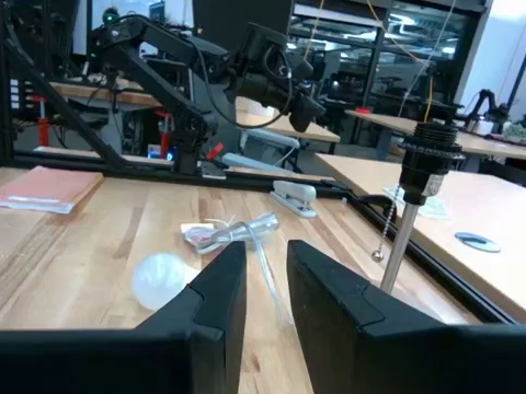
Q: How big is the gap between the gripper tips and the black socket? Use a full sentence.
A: The black socket sits 0.232 m from the gripper's fingertips.
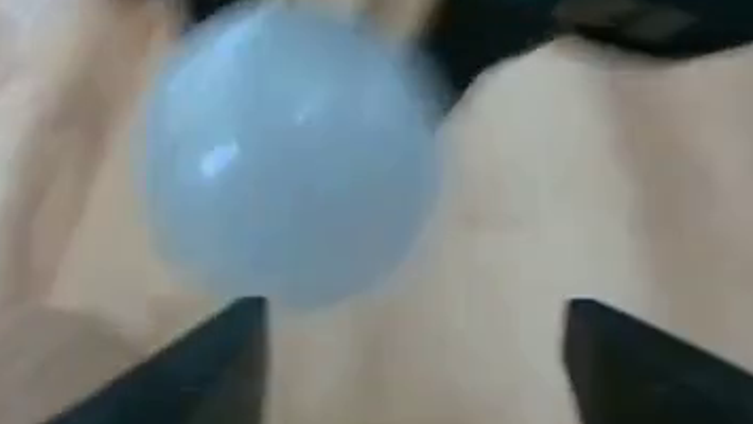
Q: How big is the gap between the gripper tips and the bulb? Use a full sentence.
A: The bulb sits 0.051 m from the gripper's fingertips.
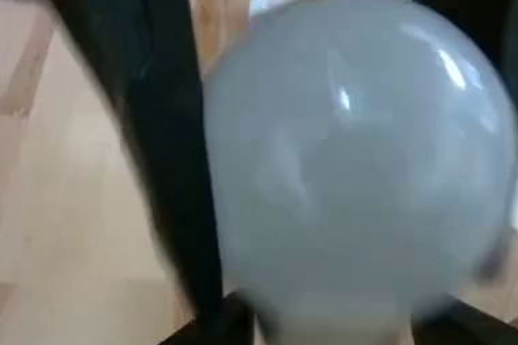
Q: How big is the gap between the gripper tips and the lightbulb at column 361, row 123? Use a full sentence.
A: The lightbulb sits 0.056 m from the gripper's fingertips.
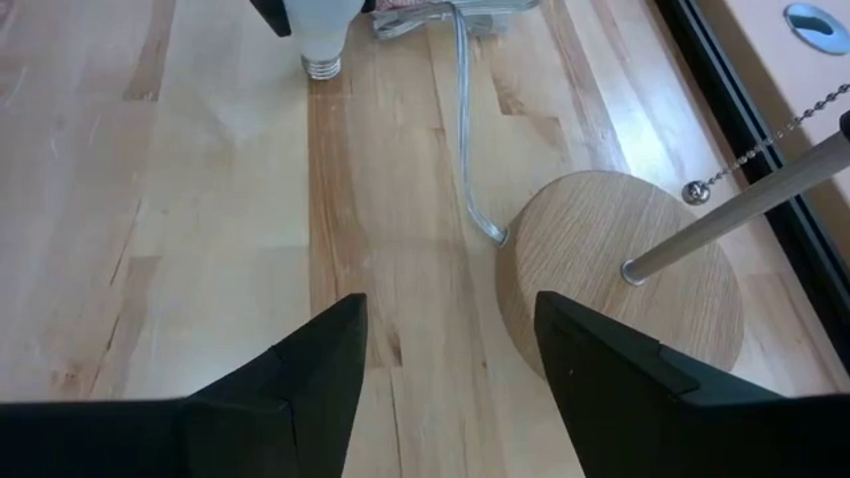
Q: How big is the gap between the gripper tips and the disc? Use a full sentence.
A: The disc sits 0.173 m from the gripper's fingertips.
